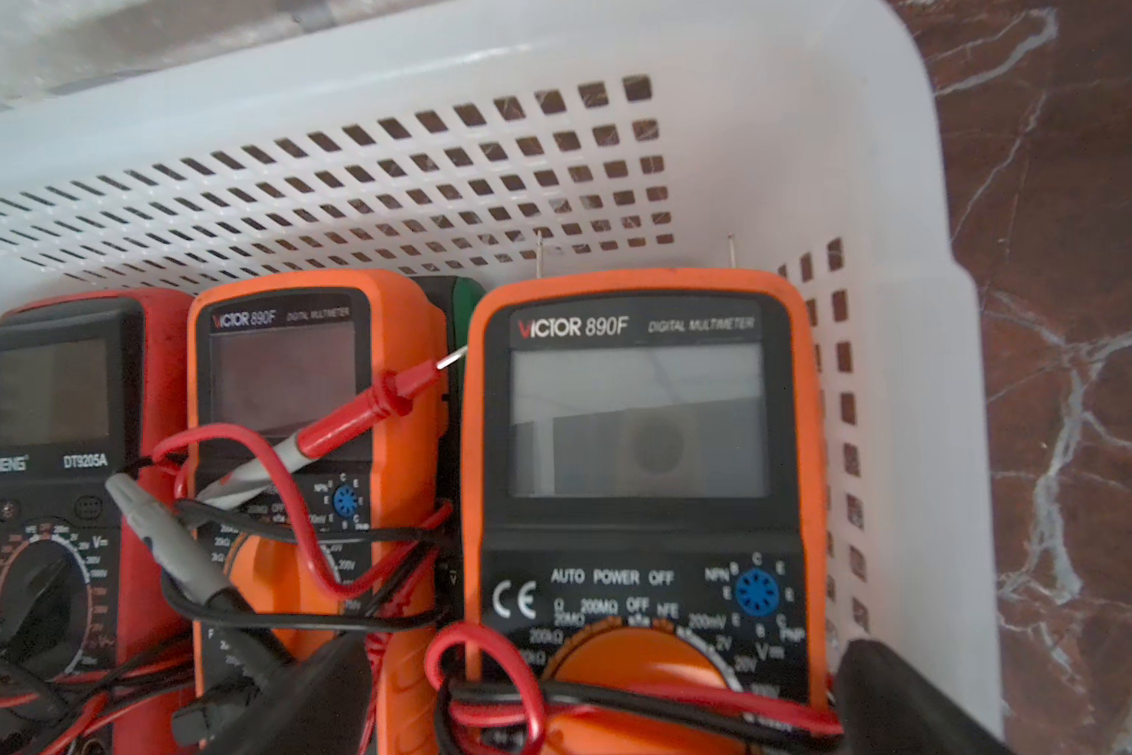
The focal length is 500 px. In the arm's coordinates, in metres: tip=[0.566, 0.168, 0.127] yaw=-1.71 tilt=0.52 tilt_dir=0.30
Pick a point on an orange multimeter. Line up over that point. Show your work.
Orange multimeter: at (642, 420)
Spot straight below the gripper: (609, 640)
Gap right in the image ≈ 0.004 m
Gap up in the image ≈ 0.041 m
Image right, in the arm's axes = (cos(yaw), sin(yaw)) = (cos(-1.71), sin(-1.71)) = (-0.139, -0.990)
Image up, in the arm's axes = (-sin(yaw), cos(yaw)) = (0.990, -0.139)
Move = gap right · image right + gap up · image up = 0.004 · (-0.139, -0.990) + 0.041 · (0.990, -0.139) = (0.040, -0.010) m
Target = tip + move = (0.566, 0.168) + (0.040, -0.010) = (0.606, 0.158) m
Distance to move = √(0.040² + (-0.010)²) = 0.041 m
Lined up before the move (within 0.02 m)? 0.041 ≥ 0.02, so no
